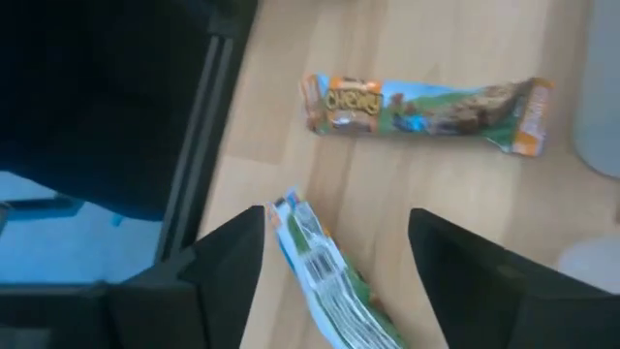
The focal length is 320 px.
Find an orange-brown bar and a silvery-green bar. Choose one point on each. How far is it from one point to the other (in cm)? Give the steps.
Orange-brown bar: pixel (425, 107), depth ≈ 16.7 cm
Silvery-green bar: pixel (325, 276), depth ≈ 17.4 cm
Offset in the image plane ≈ 10.6 cm
Depth offset = 17.4 - 16.7 = 0.7 cm
Total distance = sqrt(offset in the image plane^2 + depth offset^2) = sqrt(10.6^2 + 0.7^2) = 10.6 cm
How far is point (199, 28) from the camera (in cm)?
23.9
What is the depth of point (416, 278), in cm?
17.9
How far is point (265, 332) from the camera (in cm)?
19.6
